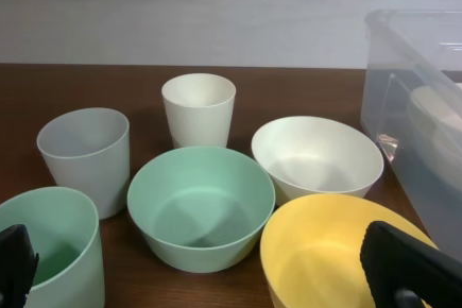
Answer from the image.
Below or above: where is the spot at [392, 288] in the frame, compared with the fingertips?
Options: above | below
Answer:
below
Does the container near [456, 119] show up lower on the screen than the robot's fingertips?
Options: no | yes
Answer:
no
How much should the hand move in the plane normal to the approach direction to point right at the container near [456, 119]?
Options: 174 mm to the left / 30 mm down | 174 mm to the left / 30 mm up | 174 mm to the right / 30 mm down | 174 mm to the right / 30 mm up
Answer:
174 mm to the right / 30 mm down
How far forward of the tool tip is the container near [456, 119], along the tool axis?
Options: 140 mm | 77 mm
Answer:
140 mm
